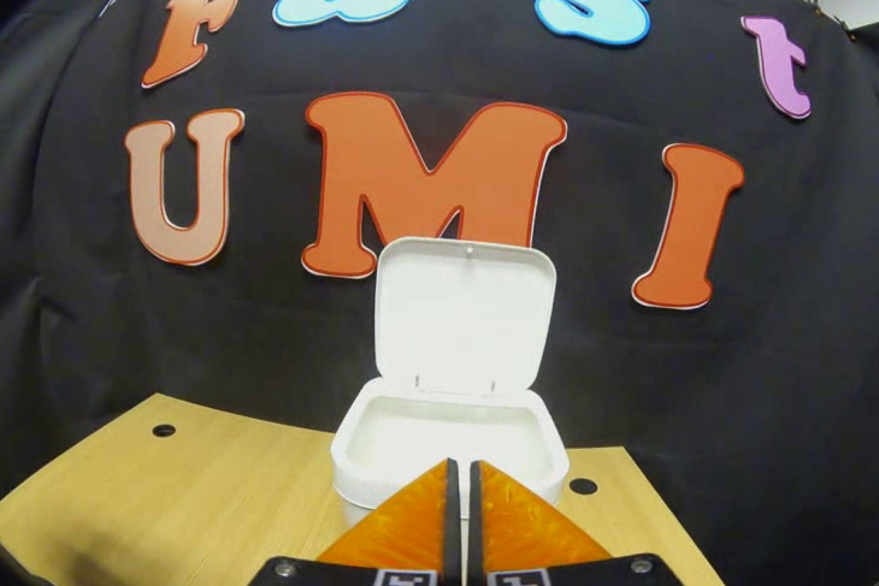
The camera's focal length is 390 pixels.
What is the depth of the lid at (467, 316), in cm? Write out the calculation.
Actual span ≈ 18.3 cm
Endpoints: (376, 309), (549, 324)
Span in the image = √((549 − 376)² + (324 − 309)²) = 174 px
Depth = focal length × actual span / span in the image = 390 × 18.3 / 174 = 41.0 cm
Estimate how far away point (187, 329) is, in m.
0.58
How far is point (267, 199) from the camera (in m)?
0.50
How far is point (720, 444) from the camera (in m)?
0.57
